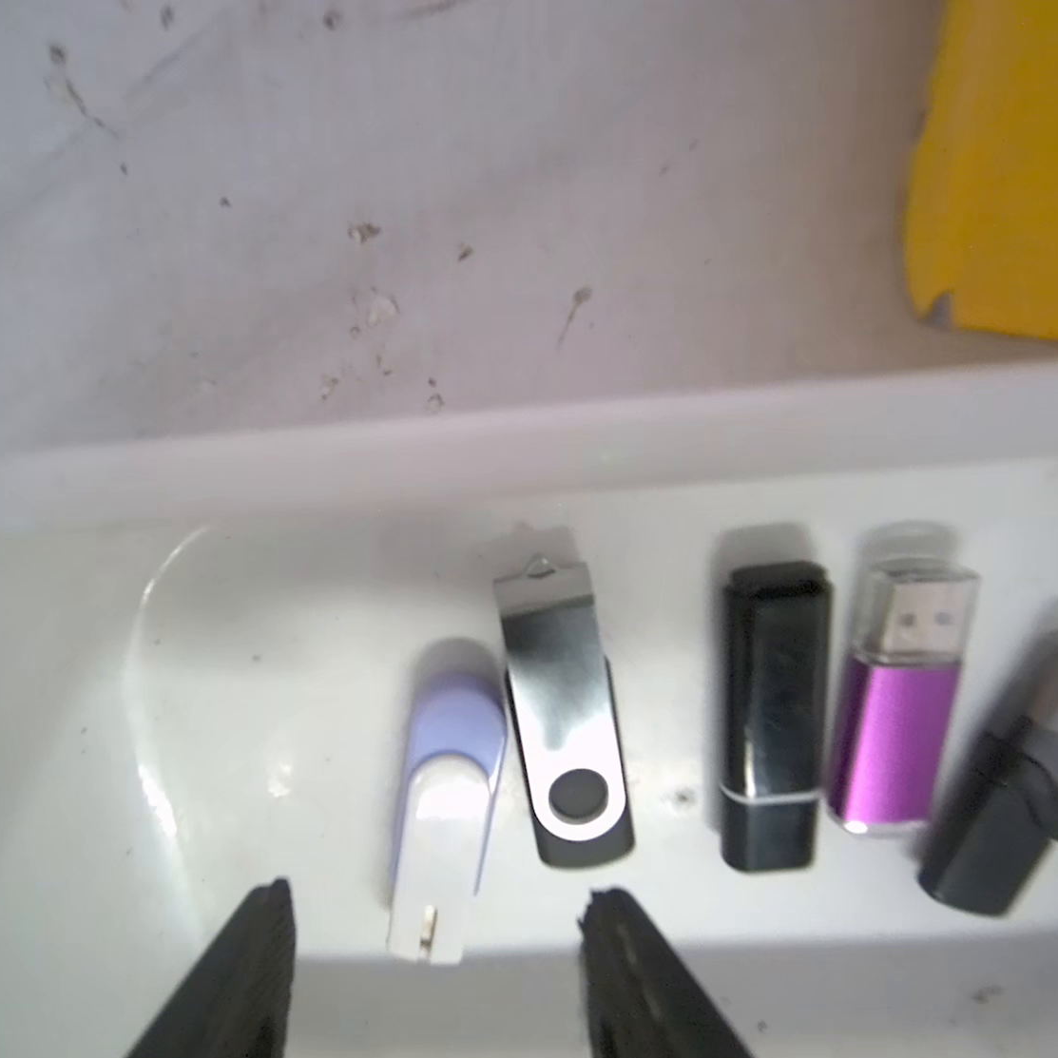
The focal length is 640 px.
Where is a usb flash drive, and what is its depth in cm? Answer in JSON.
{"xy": [901, 671], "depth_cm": 11.2}
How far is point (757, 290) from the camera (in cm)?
10.2
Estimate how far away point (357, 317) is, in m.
0.10
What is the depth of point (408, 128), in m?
0.10
